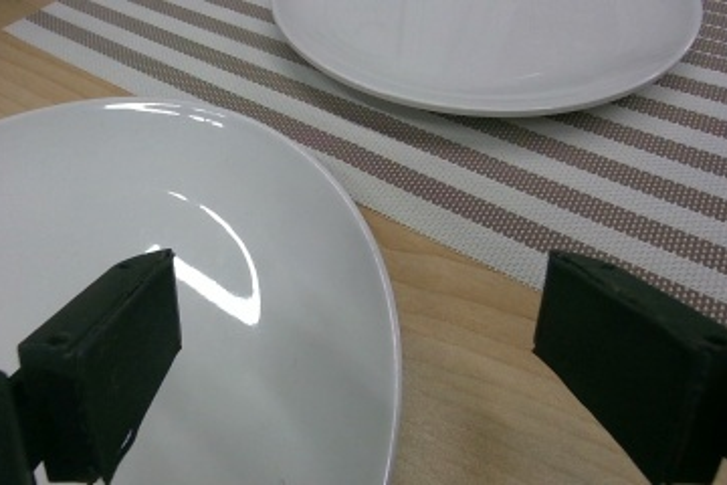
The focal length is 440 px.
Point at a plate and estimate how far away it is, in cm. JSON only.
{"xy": [477, 57], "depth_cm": 20.5}
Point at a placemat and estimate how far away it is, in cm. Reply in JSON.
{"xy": [610, 182], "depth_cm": 16.5}
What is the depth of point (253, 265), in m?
0.145
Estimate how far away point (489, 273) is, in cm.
14.7
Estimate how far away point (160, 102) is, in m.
0.170
